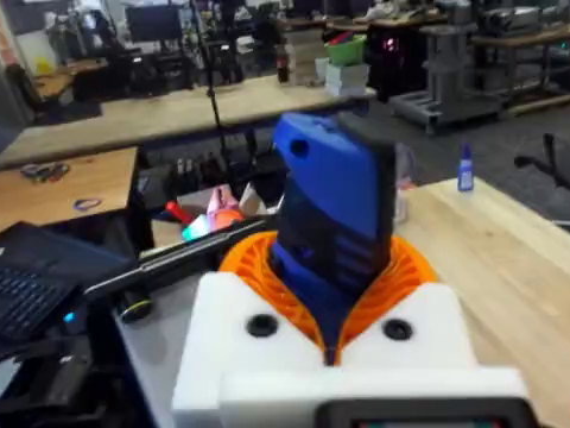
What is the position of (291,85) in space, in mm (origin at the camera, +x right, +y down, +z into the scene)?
(39, -723, 2429)

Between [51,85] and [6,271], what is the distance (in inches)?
131.41

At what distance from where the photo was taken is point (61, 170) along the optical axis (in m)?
1.720

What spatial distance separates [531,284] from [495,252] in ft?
0.312

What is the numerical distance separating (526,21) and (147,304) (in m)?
4.588

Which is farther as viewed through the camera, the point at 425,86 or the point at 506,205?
the point at 425,86

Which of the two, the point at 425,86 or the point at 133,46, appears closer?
the point at 133,46

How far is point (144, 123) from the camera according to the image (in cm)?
209.2

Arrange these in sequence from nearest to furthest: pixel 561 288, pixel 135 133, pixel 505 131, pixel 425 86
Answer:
pixel 561 288
pixel 135 133
pixel 505 131
pixel 425 86

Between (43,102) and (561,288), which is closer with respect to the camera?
(561,288)

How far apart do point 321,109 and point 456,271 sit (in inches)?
57.85

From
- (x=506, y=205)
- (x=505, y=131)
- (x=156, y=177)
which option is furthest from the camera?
(x=505, y=131)

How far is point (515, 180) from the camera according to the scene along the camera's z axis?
273.7cm

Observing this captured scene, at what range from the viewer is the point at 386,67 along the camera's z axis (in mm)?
4521

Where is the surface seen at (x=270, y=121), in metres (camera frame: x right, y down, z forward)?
(-0.066, -0.429, 2.029)

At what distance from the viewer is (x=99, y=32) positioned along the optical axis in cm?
435.3

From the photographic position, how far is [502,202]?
878 millimetres

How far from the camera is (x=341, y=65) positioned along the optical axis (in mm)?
2006

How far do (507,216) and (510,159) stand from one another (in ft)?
8.222

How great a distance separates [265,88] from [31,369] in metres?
2.249

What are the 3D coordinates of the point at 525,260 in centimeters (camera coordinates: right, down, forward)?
(40.5, 7.9, 70.3)

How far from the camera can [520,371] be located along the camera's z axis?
1.693 feet

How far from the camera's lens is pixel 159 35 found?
379.6cm
